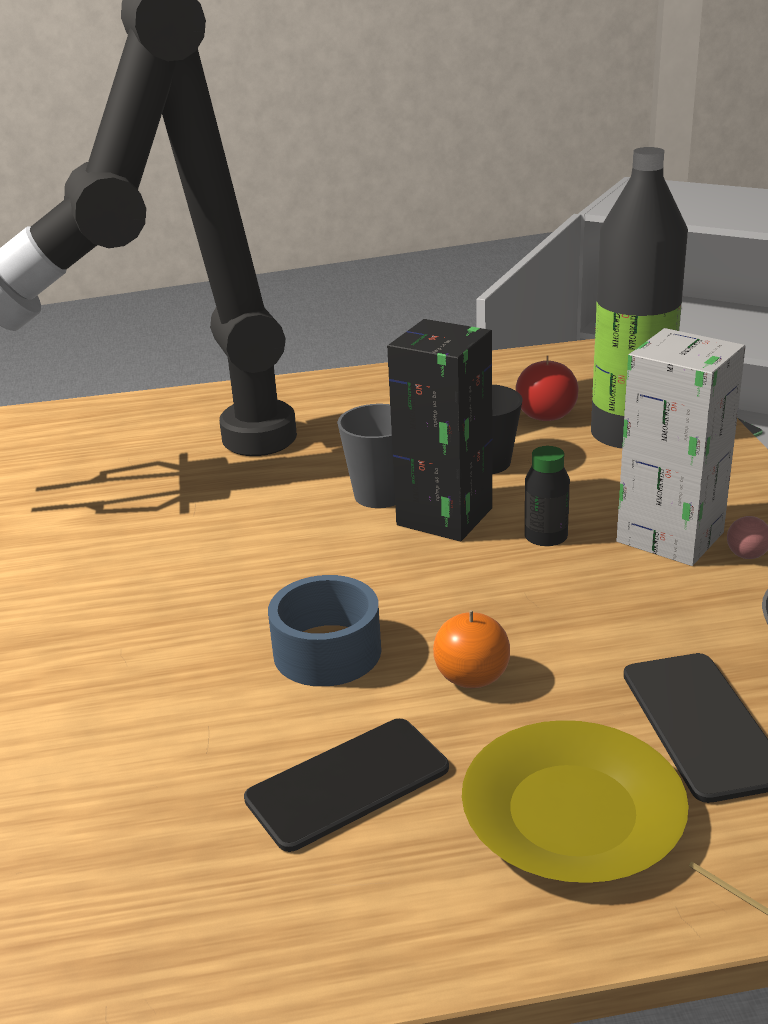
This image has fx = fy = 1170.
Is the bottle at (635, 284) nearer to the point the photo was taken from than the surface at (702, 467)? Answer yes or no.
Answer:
No.
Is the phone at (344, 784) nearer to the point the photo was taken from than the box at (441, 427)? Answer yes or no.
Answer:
Yes.
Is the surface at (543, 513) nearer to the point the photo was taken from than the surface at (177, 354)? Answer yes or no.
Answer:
Yes.
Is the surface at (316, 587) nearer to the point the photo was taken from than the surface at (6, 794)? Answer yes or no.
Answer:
No.
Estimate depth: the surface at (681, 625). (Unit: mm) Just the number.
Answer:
1002
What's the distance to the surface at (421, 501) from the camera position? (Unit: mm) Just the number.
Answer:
1134
